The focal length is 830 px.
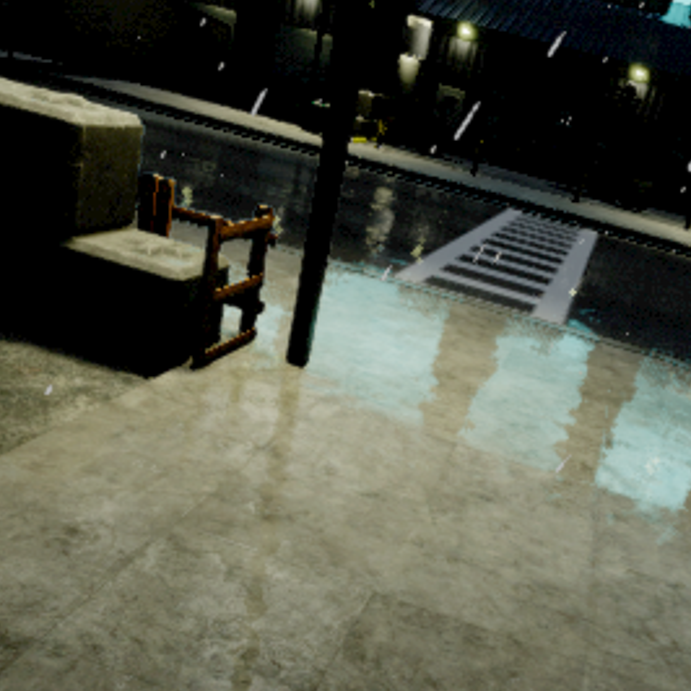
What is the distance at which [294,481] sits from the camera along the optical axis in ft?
18.9

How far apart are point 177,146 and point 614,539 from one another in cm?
1915

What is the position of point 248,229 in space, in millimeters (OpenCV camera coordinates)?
(-820, -977, 7566)

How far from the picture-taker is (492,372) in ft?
29.5

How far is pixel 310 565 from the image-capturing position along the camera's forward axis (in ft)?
15.7

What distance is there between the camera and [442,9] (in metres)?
40.2

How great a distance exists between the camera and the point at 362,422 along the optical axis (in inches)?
275

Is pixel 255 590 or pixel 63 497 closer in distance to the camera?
pixel 255 590

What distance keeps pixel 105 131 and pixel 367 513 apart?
159 inches

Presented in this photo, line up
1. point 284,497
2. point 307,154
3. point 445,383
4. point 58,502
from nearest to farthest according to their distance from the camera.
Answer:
point 58,502 → point 284,497 → point 445,383 → point 307,154

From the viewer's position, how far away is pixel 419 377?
329 inches

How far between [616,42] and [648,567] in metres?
38.2

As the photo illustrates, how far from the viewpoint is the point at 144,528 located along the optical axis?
4.86 m

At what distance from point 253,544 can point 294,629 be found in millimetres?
814

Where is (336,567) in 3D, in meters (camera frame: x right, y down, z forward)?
(-0.05, 1.32, 4.81)

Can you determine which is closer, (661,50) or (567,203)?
(567,203)

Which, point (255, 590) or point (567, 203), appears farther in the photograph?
point (567, 203)

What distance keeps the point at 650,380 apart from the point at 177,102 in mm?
25505

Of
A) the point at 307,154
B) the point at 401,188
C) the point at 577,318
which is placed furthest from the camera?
the point at 307,154

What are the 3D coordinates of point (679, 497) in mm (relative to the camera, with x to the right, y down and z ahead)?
(2846, 1294, 6731)

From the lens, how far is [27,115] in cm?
719

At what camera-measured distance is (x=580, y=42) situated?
126 ft

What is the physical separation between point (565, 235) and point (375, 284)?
1298 cm
